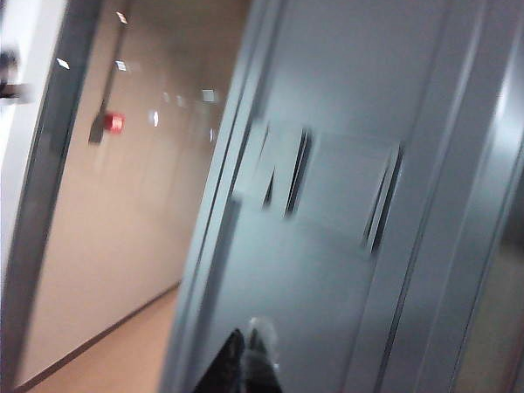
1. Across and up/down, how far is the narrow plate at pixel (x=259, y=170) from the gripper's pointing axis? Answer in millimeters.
To line the gripper up with the narrow plate at pixel (x=259, y=170) in its own frame, it should move 23 millimeters left and 123 millimeters down.
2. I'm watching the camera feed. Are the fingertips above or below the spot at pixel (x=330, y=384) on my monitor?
In the shot, the fingertips are above the spot at pixel (x=330, y=384).
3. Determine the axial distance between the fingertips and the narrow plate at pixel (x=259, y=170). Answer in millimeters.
Depth-wise, along the approach, the narrow plate at pixel (x=259, y=170) lies in front of the fingers by 295 millimeters.
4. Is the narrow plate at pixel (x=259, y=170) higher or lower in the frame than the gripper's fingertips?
In the frame, the narrow plate at pixel (x=259, y=170) appears higher than the gripper's fingertips.
